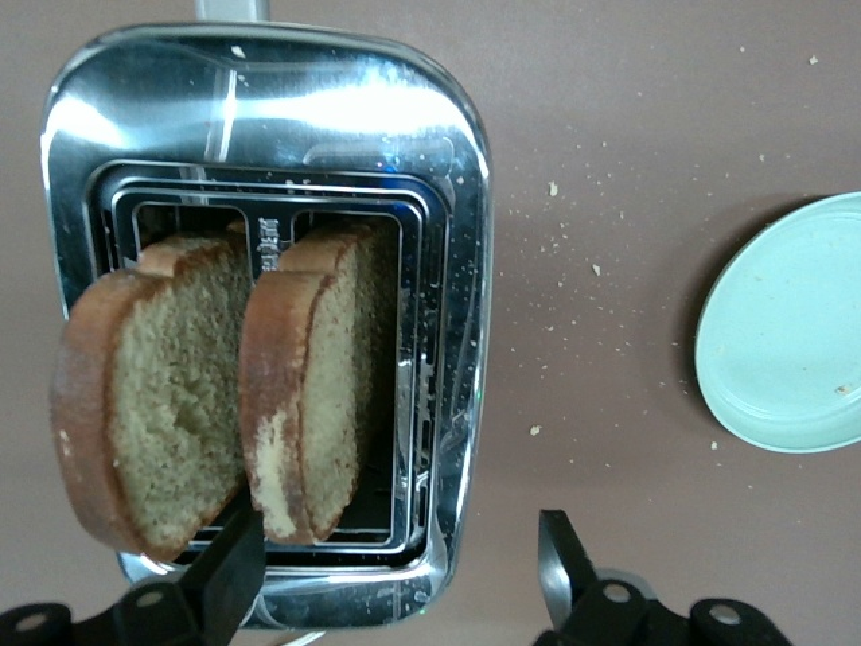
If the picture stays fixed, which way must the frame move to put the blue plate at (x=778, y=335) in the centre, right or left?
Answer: Right.
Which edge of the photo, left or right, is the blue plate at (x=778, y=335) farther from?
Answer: Left.
